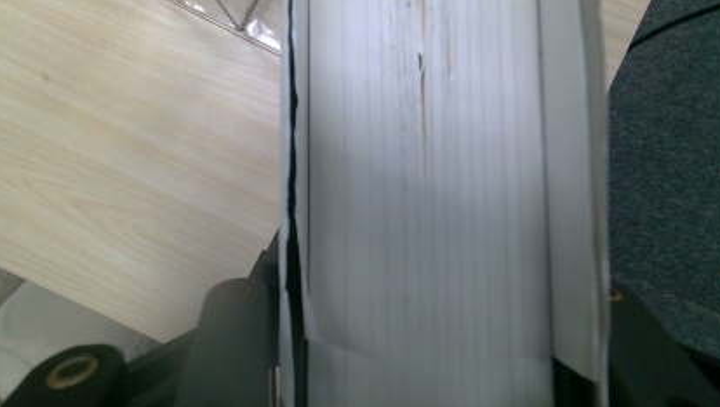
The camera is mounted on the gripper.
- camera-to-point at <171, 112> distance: 0.29 meters
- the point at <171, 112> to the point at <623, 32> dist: 0.34 meters
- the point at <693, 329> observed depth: 0.93 meters
